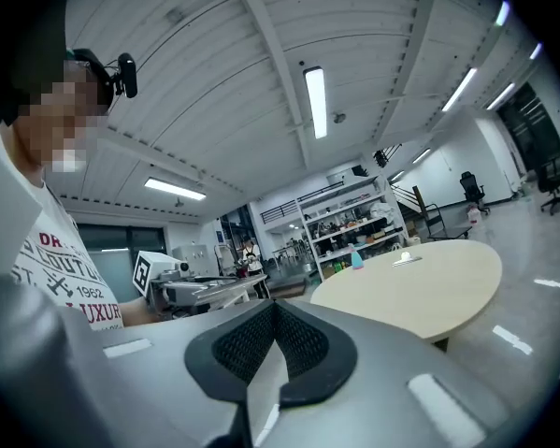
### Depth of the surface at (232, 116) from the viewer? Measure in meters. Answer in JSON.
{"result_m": 1.54}

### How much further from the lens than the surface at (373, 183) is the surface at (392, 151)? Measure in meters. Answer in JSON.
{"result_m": 1.77}

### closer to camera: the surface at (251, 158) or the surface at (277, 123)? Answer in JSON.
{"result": "surface at (277, 123)"}

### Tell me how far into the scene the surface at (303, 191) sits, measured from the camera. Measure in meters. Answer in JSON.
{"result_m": 5.22}

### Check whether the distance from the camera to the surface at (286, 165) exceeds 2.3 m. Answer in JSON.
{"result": true}

